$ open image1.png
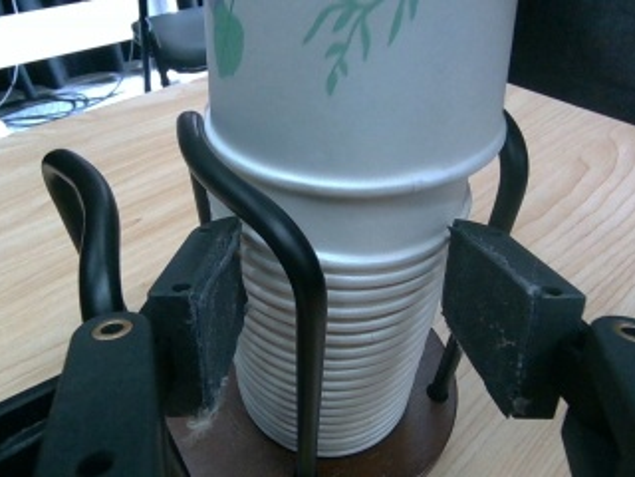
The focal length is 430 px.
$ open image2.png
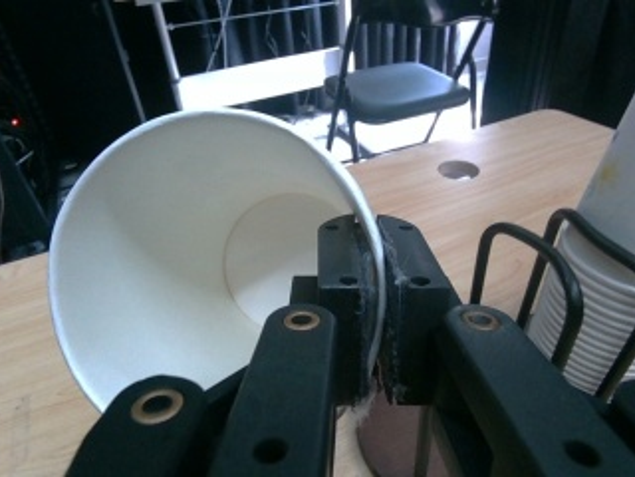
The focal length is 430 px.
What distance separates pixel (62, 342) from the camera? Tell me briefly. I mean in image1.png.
211 mm.
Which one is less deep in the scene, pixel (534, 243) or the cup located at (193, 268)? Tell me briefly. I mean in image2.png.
It looks like the cup located at (193, 268) is nearer.
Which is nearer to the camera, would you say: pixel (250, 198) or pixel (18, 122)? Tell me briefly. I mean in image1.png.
The closer one is pixel (250, 198).
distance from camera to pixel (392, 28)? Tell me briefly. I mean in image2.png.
I'd say 2168 mm.
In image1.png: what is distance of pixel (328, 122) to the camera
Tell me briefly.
Looks like 71 mm.
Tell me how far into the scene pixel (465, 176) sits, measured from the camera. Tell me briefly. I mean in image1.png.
82 mm from the camera.
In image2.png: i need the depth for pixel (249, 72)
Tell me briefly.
Close to 1744 mm.
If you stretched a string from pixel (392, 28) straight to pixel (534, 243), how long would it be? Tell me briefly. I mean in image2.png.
It's about 2252 mm.
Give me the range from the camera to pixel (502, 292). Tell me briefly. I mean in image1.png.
The camera is 76 mm from pixel (502, 292).
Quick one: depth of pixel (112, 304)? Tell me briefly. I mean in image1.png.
Approximately 65 mm.
